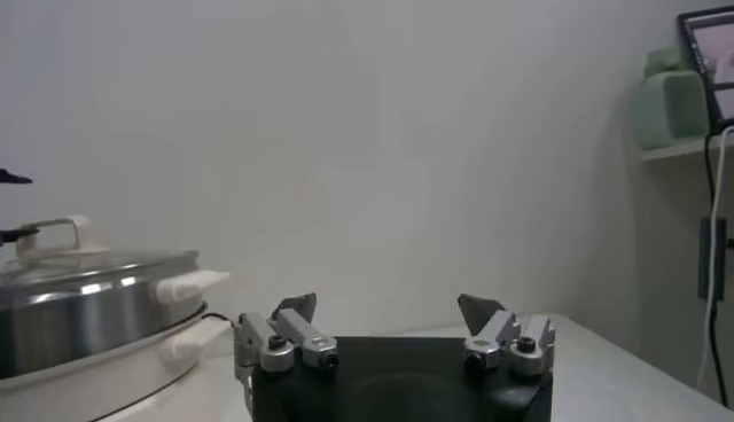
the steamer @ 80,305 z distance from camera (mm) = 323
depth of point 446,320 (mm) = 734
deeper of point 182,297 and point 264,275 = point 264,275
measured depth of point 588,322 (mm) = 748
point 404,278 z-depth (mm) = 732
